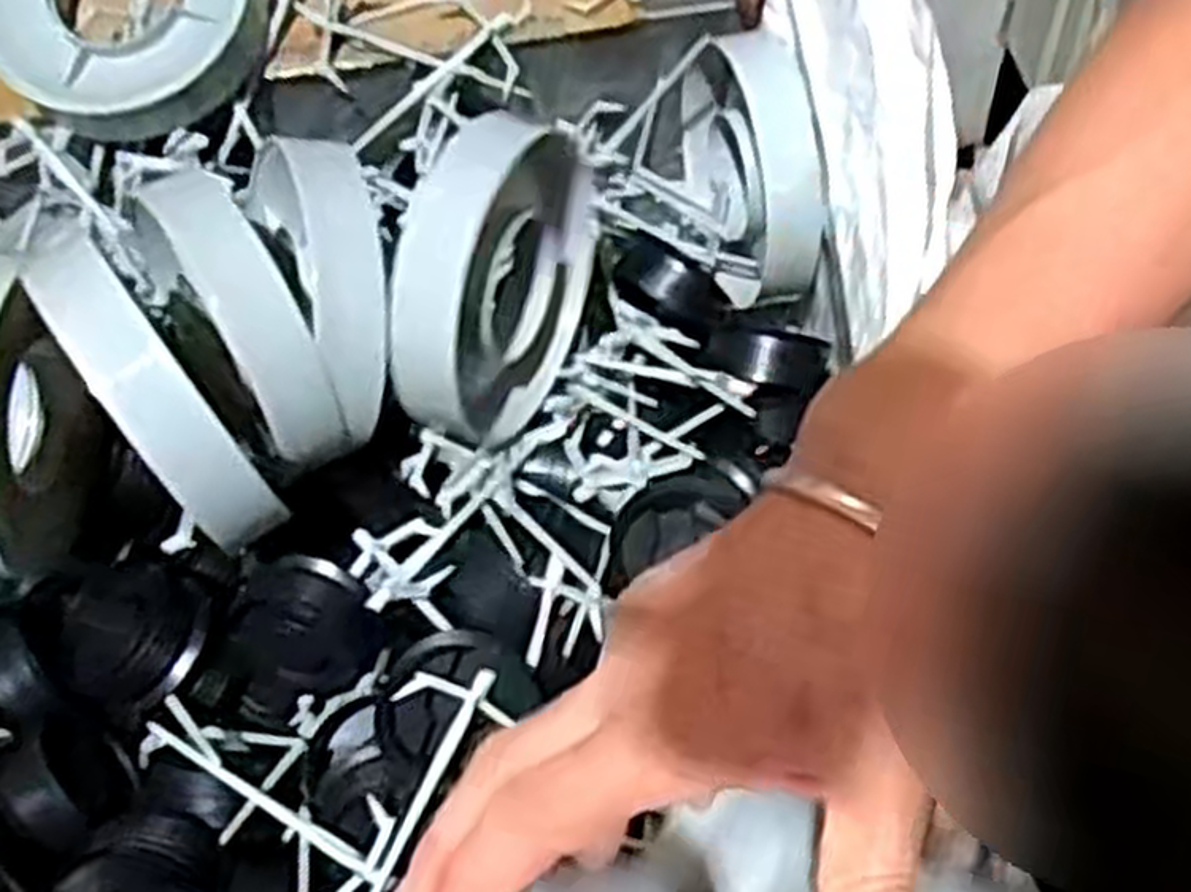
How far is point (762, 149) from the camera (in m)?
0.741
